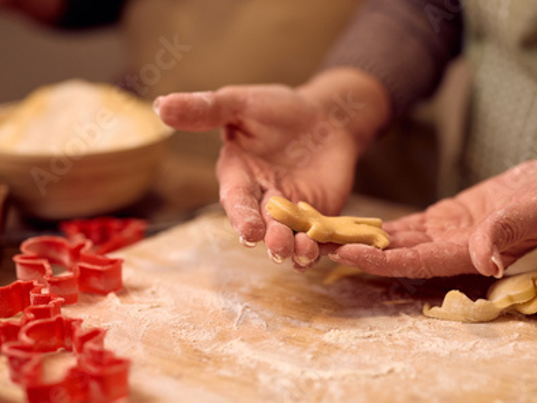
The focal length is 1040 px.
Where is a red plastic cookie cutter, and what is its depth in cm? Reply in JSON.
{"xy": [74, 264], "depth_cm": 65.3}
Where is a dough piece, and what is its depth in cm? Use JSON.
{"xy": [328, 224], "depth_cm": 61.6}
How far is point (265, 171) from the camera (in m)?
0.680
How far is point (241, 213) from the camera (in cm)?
60.4
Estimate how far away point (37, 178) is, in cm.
74.9
